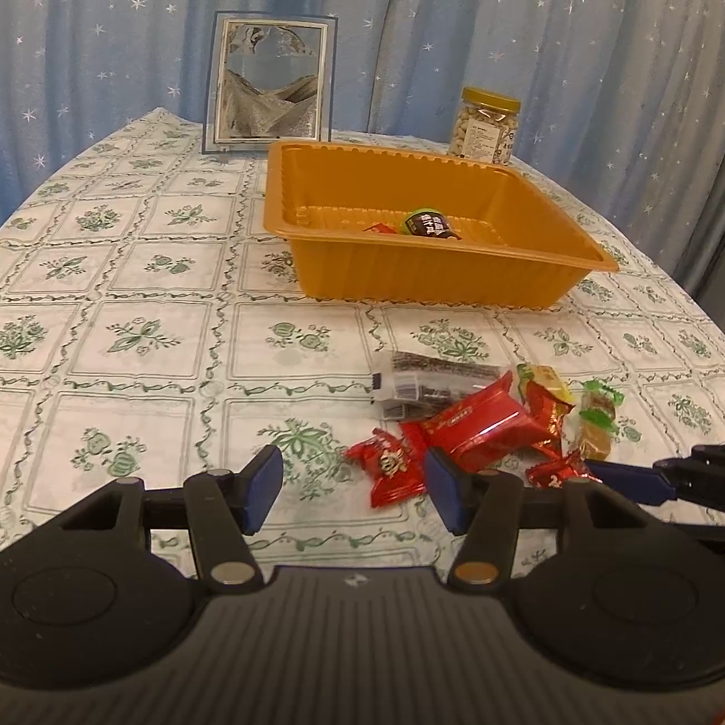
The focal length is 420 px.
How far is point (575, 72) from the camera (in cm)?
73.8
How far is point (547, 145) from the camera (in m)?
0.880
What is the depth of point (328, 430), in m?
0.210
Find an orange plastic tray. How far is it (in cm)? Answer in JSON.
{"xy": [519, 252], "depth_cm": 26.1}
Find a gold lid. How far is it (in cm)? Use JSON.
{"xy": [497, 101], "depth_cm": 51.1}
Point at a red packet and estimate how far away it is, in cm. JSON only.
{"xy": [388, 462], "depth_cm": 18.5}
